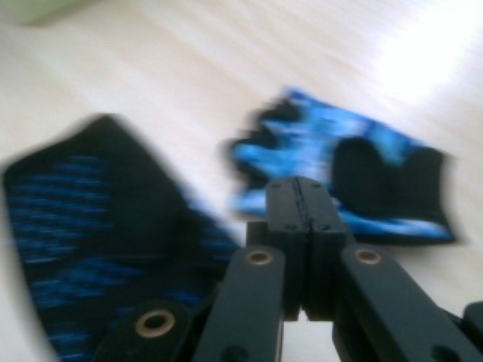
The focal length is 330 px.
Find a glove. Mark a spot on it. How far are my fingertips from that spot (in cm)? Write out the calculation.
Where the fingertips would meet: at (287, 200), depth ≈ 11.2 cm
Glove: at (313, 139), depth ≈ 20.1 cm
Forward = object depth - fingertip depth = 20.1 - 11.2 = 8.9 cm
Right of the fingertips ≈ 2.2 cm
Down from the fingertips ≈ -3.2 cm
Straight-line distance = √(forward² + right² + down²) = √(8.9² + 2.2² + (-3.2)²) = 9.7 cm
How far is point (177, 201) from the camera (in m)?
0.17
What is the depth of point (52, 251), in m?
0.15
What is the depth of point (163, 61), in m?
0.22
